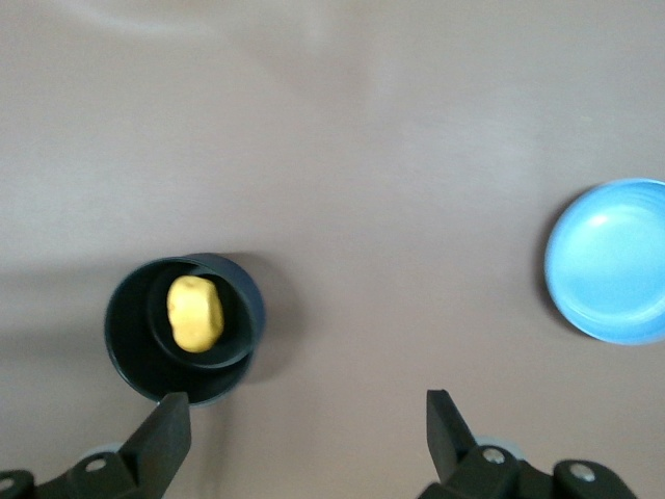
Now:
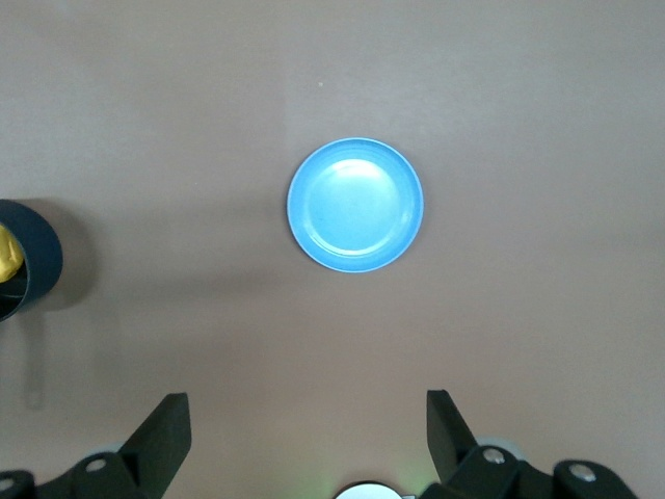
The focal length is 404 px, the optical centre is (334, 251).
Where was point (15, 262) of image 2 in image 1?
[219, 327]
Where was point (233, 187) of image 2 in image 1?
[474, 239]
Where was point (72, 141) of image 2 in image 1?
[292, 187]
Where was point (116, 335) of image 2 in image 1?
[317, 415]
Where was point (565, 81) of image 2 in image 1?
out of view
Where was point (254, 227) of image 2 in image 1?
[495, 285]
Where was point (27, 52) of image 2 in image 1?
[257, 91]
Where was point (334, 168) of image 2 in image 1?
[600, 216]
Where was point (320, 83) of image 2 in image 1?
[586, 117]
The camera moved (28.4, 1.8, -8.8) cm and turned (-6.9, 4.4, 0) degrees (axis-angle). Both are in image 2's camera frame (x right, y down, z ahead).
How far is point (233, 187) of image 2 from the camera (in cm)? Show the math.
Same point in image 1: (474, 239)
Lens distortion: small
Corrected for the turn = (474, 239) rotated by (6.9, -4.4, 0) degrees = (441, 191)
Disparity in x = 441 - 233 = 208 px
Pixels from centre = 441 - 334 = 107 px
Depth = (focal length × move right - pixels from centre × move ahead) / disparity = (404 × 28.4 - 107 × (-8.8)) / 208 = (11473.6 - (-941.6)) / 208 = 12415.2 / 208 = 59.7 cm
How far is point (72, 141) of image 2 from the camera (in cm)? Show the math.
Same point in image 1: (292, 187)
Lens distortion: small
Corrected for the turn = (292, 187) rotated by (6.9, -4.4, 0) degrees = (259, 135)
Disparity in x = 259 - 72 = 187 px
Pixels from centre = 259 - 334 = -75 px
Depth = (focal length × move right - pixels from centre × move ahead) / disparity = (404 × 28.4 - (-75) × (-8.8)) / 187 = (11473.6 - 660) / 187 = 10813.6 / 187 = 57.8 cm
